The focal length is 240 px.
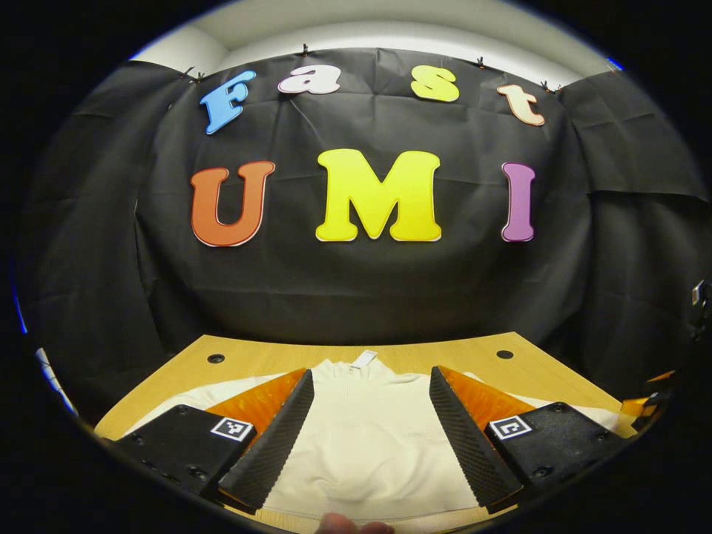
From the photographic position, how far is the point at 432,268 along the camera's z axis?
24.82 inches

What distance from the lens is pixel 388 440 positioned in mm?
266

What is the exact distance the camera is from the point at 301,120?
1.966 ft

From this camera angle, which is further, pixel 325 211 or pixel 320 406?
pixel 325 211

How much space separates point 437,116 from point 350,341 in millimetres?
852

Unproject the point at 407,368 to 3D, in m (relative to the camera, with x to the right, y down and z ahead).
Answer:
(0.121, 0.282, 0.517)

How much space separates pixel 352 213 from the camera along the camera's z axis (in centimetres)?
62.9

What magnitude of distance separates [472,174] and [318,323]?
0.679 meters

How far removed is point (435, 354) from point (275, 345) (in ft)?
1.504

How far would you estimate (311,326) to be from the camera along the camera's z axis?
2.216ft

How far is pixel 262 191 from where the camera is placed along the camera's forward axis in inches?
24.93

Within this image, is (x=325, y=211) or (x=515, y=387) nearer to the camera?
(x=515, y=387)

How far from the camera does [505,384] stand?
389 mm

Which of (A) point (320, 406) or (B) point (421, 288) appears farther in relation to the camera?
(B) point (421, 288)

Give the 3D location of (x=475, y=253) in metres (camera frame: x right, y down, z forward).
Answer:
(0.339, -0.046, 0.616)

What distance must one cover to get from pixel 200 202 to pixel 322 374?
69.2 cm

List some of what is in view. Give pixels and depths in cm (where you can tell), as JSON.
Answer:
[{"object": "cream garment", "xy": [367, 437], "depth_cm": 27.6}, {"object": "tabletop", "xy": [437, 352], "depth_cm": 58.3}, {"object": "person", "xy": [332, 524]}]

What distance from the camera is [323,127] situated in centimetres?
60.1
